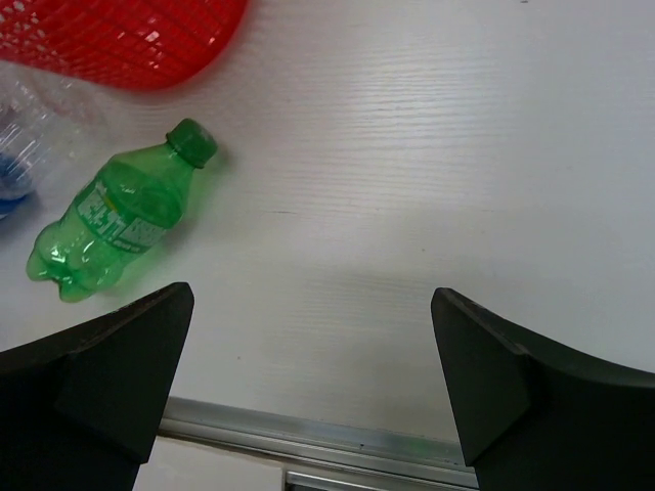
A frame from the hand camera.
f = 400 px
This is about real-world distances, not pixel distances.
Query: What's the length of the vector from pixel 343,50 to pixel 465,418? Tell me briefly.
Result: Straight-line distance, pixel 343,50 to pixel 465,418: 25.3 cm.
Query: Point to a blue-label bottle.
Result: 14,143
